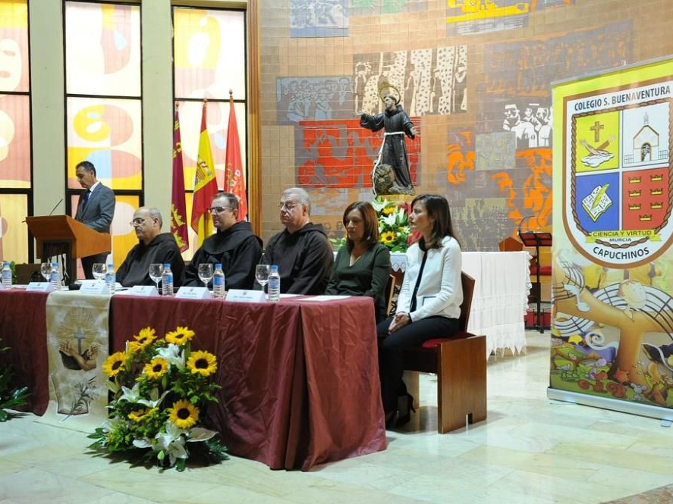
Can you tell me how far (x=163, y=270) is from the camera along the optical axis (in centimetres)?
380

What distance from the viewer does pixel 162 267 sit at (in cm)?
383

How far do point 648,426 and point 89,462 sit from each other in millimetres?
2875

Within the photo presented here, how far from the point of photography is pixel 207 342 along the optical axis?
343 centimetres

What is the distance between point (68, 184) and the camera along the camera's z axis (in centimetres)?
976

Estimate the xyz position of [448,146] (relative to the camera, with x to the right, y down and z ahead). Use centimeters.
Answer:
(154, -144, 981)

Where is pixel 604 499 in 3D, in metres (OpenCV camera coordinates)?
(1.01, 0.93, 2.68)

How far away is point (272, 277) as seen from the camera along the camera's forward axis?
325 cm

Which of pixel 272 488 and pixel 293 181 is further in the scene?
pixel 293 181

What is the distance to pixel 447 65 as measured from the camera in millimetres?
9862

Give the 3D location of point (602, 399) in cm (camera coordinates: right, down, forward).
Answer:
(159, 88, 427)

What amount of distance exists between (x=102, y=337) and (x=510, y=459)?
216cm

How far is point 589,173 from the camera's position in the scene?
14.2ft

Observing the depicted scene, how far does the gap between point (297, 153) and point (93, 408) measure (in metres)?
6.73

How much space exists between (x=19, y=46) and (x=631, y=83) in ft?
27.3

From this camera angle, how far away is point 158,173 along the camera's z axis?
9.91 meters

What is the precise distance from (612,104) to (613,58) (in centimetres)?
537

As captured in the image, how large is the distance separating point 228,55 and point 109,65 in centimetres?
163

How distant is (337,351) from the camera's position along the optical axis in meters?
3.22

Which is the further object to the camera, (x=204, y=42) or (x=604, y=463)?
(x=204, y=42)

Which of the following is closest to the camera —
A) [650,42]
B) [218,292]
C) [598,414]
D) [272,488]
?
[272,488]

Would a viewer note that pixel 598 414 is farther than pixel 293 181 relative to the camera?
No

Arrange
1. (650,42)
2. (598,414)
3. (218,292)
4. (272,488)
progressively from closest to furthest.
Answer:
(272,488)
(218,292)
(598,414)
(650,42)
